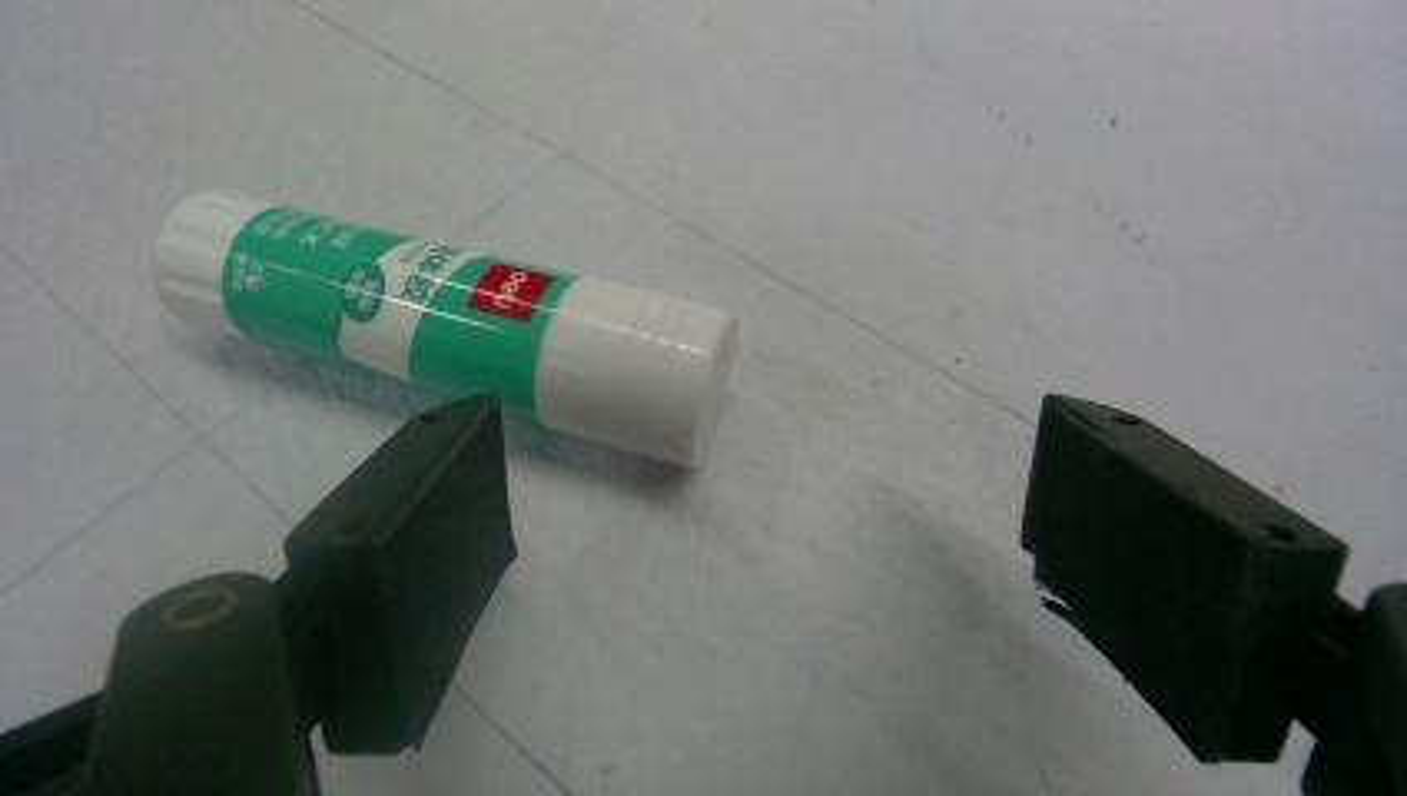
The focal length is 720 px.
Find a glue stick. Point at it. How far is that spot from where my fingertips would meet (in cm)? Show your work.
Where the fingertips would meet: at (759, 439), depth ≈ 11.2 cm
Glue stick: at (602, 356), depth ≈ 10.9 cm
Forward = object depth - fingertip depth = 10.9 - 11.2 = -0.3 cm
Right of the fingertips ≈ -2.4 cm
Down from the fingertips ≈ -1.3 cm
Distance = sqrt(forward^2 + right^2 + down^2) = sqrt((-0.3)^2 + (-2.4)^2 + (-1.3)^2) = 2.7 cm
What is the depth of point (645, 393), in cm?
10.9
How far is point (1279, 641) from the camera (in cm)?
6.4
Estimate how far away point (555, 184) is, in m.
0.159
